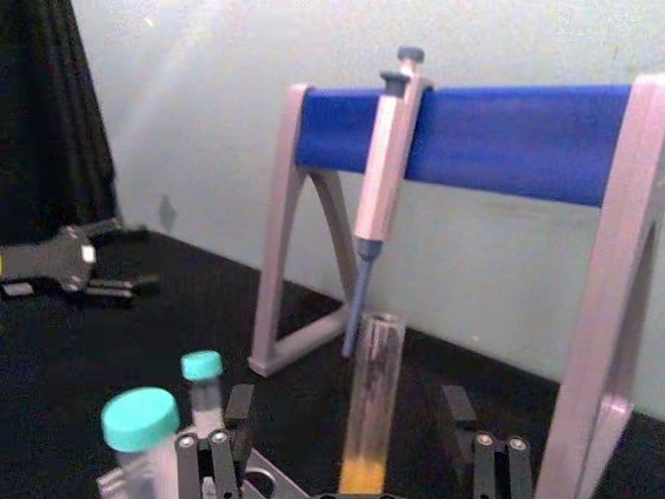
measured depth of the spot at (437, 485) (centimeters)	33
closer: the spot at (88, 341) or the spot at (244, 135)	spot at (88, 341)
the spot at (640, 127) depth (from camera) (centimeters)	24
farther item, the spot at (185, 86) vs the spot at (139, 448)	spot at (185, 86)
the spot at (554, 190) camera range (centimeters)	28
